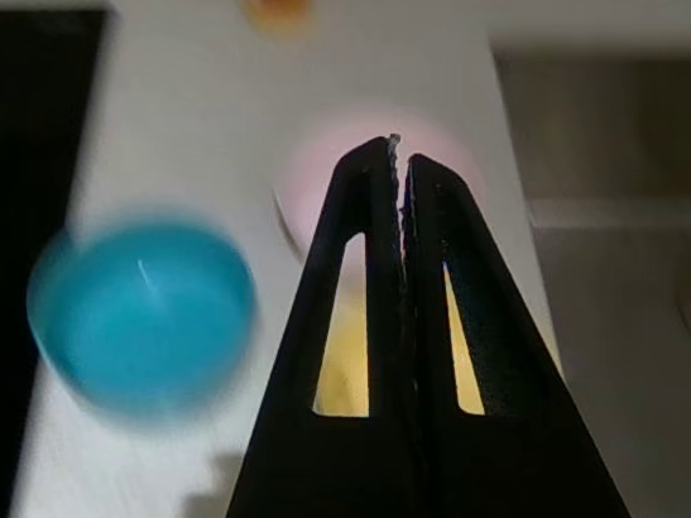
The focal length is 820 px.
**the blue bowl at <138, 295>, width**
about 4.6 in

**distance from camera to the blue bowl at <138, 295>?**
about 18.5 in

